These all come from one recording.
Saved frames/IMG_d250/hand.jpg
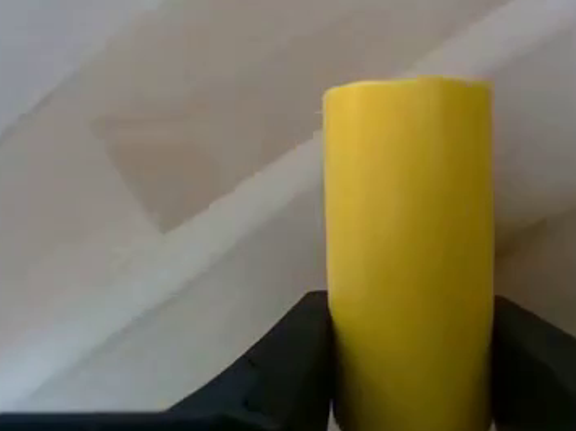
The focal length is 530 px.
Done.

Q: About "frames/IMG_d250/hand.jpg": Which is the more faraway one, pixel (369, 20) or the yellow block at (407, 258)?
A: pixel (369, 20)
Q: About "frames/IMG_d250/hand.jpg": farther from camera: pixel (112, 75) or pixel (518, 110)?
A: pixel (112, 75)
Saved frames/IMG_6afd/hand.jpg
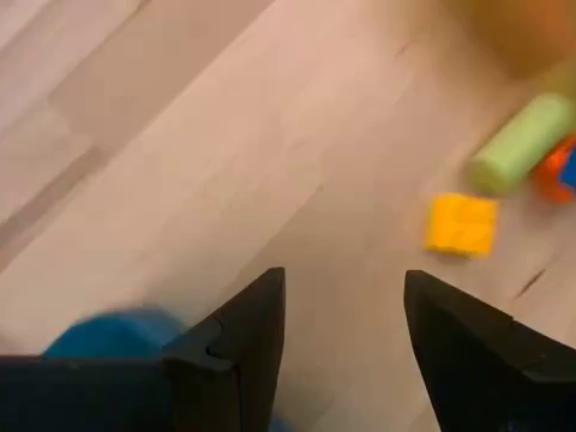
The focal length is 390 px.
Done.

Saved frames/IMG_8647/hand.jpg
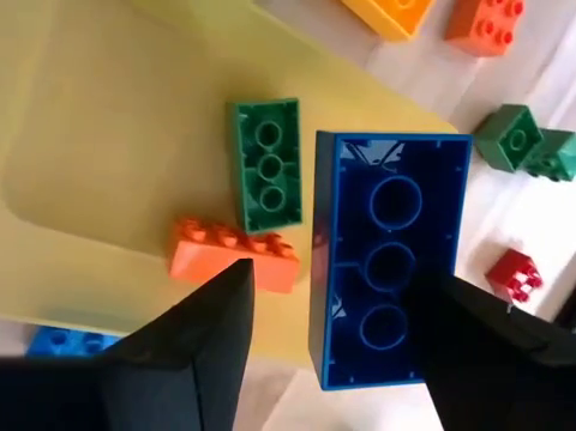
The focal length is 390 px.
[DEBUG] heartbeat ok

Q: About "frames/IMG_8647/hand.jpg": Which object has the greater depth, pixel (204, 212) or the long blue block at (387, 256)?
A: pixel (204, 212)
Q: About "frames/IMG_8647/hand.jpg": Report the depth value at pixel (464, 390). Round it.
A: 0.07 m
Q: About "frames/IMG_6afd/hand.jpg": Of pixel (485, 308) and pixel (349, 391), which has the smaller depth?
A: pixel (485, 308)
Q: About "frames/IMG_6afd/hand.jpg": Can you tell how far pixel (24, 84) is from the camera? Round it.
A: 0.21 m
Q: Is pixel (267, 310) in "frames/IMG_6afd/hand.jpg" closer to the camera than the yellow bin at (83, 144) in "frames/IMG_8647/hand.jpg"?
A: yes
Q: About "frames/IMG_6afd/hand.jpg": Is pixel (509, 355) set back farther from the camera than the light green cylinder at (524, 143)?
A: no
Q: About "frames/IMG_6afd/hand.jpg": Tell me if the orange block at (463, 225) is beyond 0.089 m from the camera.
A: yes
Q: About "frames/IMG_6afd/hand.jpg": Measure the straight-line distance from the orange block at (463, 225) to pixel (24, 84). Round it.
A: 0.25 m
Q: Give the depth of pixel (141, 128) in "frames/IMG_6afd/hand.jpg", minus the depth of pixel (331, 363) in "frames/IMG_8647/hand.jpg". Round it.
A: 0.12 m
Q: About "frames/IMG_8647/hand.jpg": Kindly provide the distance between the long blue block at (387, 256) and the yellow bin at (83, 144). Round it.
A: 0.15 m
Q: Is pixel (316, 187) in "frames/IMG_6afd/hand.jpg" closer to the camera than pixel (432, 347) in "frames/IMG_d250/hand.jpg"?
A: no
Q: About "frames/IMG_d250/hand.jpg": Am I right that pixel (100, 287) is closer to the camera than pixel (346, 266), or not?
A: no
